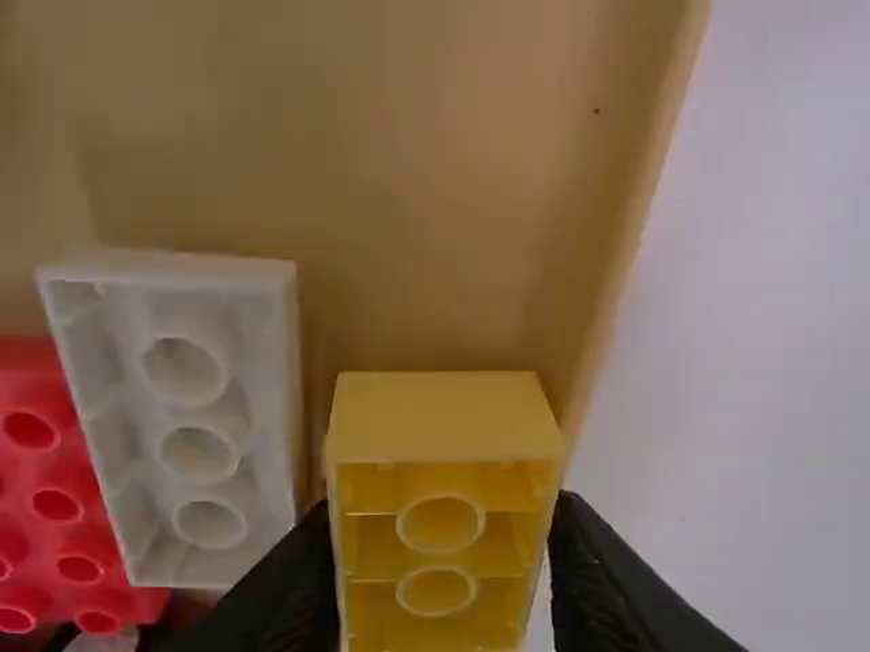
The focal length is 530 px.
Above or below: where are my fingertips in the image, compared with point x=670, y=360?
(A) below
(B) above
(A) below

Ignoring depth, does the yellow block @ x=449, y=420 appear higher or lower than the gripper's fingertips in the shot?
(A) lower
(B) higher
(B) higher

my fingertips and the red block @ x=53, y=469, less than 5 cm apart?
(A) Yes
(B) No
(B) No

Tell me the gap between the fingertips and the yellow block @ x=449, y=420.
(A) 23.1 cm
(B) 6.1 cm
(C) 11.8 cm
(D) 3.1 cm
(D) 3.1 cm

